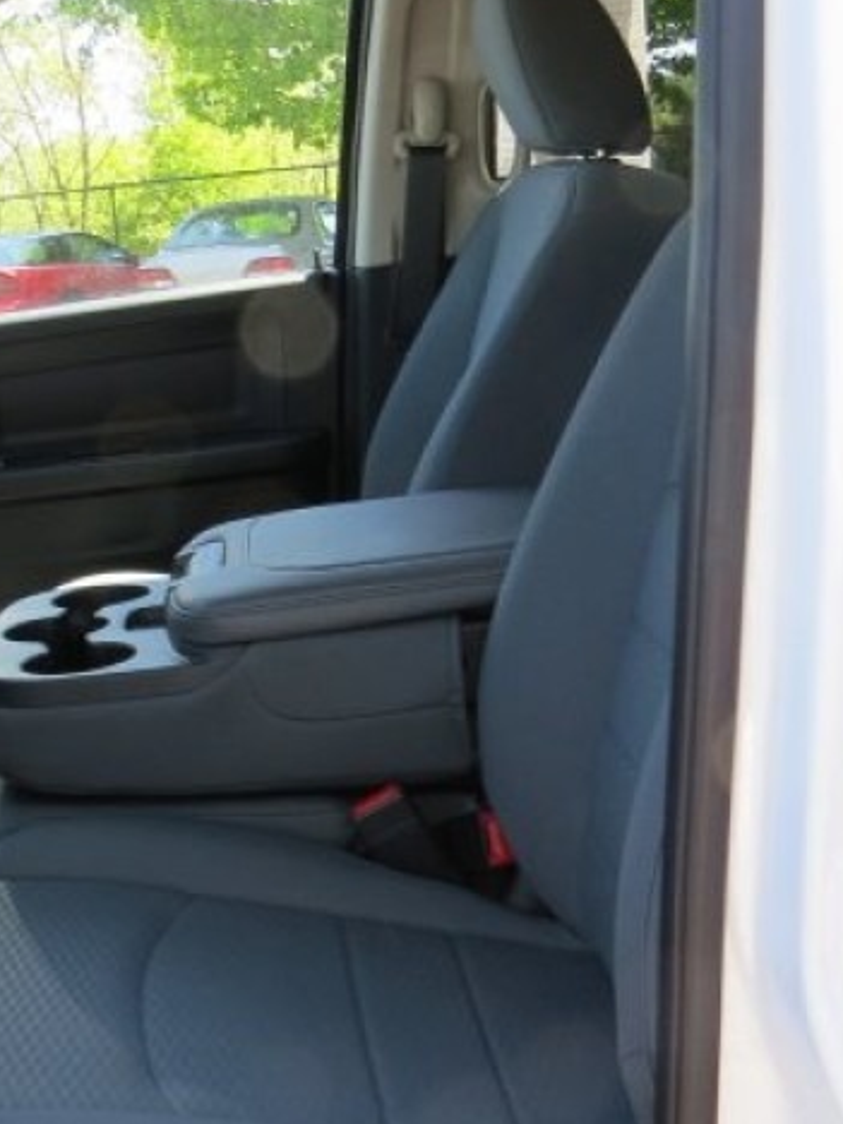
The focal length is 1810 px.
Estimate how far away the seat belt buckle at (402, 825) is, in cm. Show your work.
Opposite edges: (376, 787), (447, 879)
Physical size ≈ 11.9 cm
Apparent size = √((447 − 376)² + (879 − 787)²) = 116 px
Depth = focal length × physical size / apparent size = 1810 × 11.9 / 116 = 185.7 cm
